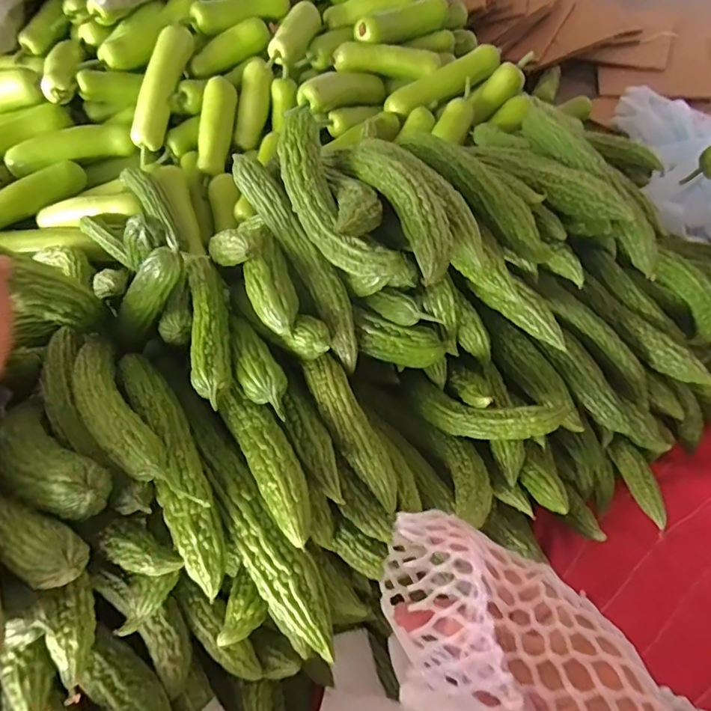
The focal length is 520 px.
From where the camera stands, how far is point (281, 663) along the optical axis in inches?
21.20

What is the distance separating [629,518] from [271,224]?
2.008 ft

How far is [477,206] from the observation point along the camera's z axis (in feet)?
2.208

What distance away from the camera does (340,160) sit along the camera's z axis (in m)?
0.646

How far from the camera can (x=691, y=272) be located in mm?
749

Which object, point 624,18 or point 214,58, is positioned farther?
point 624,18

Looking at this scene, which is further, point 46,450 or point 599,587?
point 599,587

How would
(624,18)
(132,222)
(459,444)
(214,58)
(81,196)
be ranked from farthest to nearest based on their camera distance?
(624,18) > (214,58) > (81,196) > (459,444) > (132,222)

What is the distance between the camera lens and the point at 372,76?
1053mm

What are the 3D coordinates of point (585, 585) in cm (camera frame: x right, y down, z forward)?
(31.1, 31.1, 70.5)

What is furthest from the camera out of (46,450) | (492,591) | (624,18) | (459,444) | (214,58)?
(624,18)

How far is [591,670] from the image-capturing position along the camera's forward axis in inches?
9.22

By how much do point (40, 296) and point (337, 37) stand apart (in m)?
0.909

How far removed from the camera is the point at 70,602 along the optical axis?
438 mm

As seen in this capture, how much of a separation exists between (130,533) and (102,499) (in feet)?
0.155

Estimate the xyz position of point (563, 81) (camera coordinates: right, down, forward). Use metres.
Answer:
(0.582, -0.766, 1.463)

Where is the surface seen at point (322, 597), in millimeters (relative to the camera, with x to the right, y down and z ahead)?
(-29, 216, 465)

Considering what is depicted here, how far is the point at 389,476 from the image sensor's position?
553 millimetres

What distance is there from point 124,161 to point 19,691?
92.4cm

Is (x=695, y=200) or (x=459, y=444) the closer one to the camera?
(x=459, y=444)

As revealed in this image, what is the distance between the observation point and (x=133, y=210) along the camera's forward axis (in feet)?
2.991

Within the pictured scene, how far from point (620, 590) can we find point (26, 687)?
675 millimetres

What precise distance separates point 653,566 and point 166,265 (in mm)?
717
